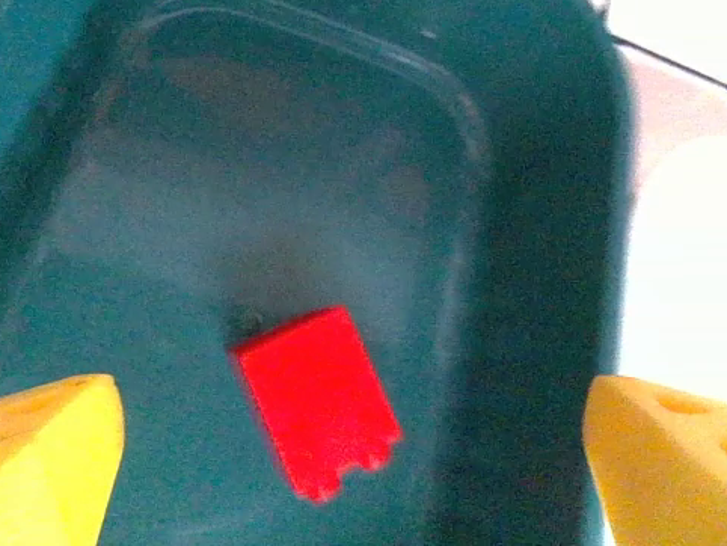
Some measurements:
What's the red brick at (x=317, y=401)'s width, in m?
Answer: 0.032 m
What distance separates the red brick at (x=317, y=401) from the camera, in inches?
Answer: 6.1 in
